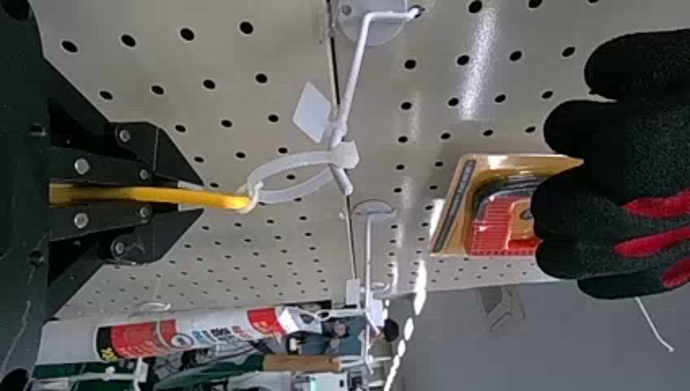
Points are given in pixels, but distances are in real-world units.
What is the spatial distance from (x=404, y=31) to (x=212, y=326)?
0.225 meters

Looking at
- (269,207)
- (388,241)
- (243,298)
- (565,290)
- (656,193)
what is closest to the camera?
(656,193)

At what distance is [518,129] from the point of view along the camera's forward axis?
9.51 inches

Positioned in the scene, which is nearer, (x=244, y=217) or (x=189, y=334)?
(x=189, y=334)

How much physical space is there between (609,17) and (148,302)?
51.6 centimetres

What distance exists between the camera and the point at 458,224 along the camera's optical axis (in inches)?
11.44

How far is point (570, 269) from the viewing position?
0.113 m

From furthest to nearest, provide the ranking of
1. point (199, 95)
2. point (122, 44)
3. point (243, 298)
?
point (243, 298) > point (199, 95) > point (122, 44)

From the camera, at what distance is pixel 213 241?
1.092ft

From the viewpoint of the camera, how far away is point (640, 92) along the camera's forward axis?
9.3cm

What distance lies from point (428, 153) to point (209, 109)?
151mm

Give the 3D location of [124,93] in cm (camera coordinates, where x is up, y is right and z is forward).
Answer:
(5.6, -12.4, 19.5)

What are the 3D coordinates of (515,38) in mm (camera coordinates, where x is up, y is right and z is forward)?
(84, 91, 187)

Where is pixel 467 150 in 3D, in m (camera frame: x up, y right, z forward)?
(0.032, 0.089, 0.256)

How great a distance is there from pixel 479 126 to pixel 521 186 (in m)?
0.056

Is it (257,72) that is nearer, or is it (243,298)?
(257,72)

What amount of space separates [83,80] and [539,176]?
295mm

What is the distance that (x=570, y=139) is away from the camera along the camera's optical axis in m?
0.105

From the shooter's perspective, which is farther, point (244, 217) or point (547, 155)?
point (244, 217)

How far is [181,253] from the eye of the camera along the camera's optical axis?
1.133 feet

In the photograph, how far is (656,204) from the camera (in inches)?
3.89

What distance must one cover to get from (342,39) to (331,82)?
0.026m

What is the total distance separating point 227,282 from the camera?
0.410 m
